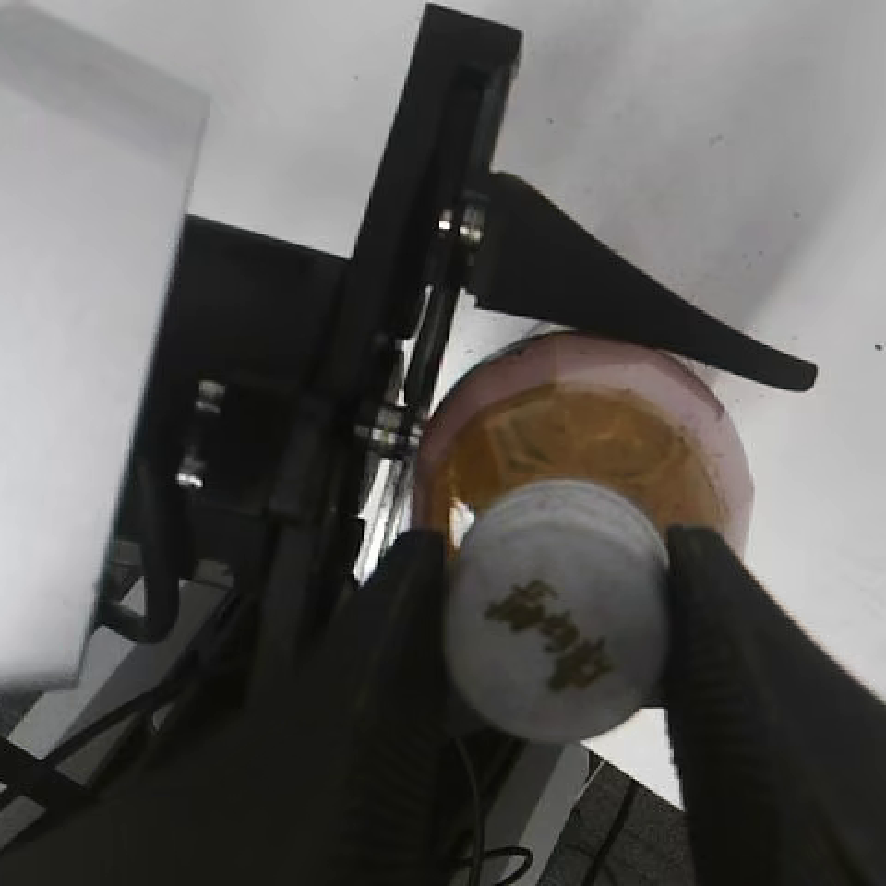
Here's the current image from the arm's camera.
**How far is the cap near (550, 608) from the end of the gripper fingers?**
0.9 cm

